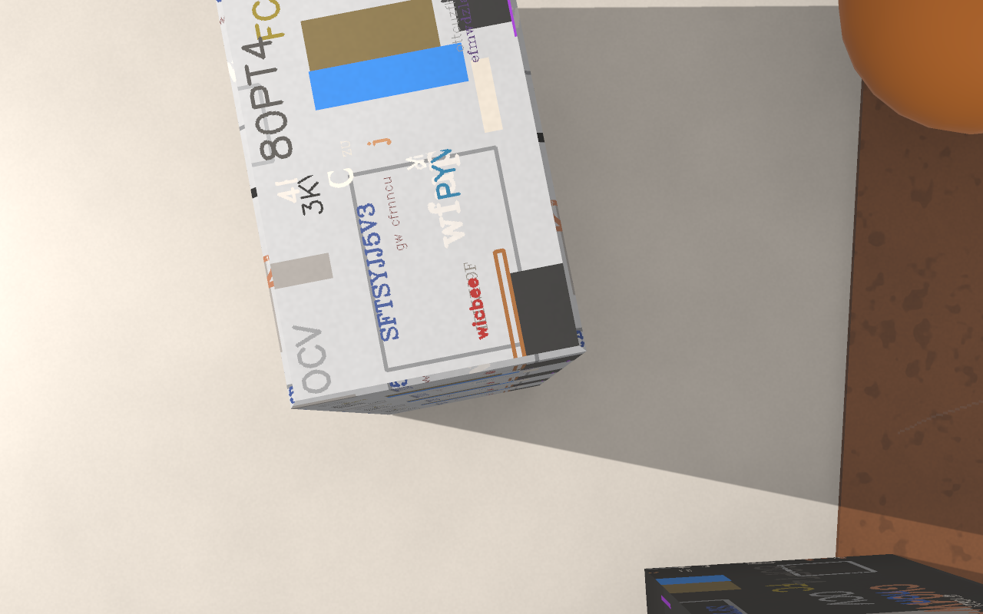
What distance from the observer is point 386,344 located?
175 mm

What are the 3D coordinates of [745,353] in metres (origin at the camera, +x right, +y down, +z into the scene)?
(0.061, 0.011, 0.349)

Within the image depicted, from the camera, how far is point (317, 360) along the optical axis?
175 millimetres

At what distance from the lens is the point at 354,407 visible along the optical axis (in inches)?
8.72

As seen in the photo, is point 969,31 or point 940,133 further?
point 940,133

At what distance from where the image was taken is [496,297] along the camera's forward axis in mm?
175

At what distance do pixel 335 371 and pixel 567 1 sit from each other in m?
0.202

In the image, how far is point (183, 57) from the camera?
1.162 feet

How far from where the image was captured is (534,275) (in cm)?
17.6

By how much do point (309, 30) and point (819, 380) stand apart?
0.205 metres

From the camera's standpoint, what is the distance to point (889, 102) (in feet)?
1.069

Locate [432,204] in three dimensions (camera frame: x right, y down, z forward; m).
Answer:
(-0.007, -0.013, 0.176)

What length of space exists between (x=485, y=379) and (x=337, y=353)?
1.62 inches

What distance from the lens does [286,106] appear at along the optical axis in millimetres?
177

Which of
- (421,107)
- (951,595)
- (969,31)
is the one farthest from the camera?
(969,31)

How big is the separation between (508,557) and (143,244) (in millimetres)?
117

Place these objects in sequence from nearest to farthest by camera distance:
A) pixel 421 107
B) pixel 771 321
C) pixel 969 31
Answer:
pixel 421 107, pixel 969 31, pixel 771 321

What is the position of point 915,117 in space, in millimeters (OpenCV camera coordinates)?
(95, -43, 325)

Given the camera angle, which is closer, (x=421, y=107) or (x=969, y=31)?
(x=421, y=107)

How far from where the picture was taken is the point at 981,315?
0.347 metres

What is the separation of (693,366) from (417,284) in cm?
18.3

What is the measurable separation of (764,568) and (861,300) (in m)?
0.070

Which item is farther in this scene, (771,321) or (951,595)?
(771,321)
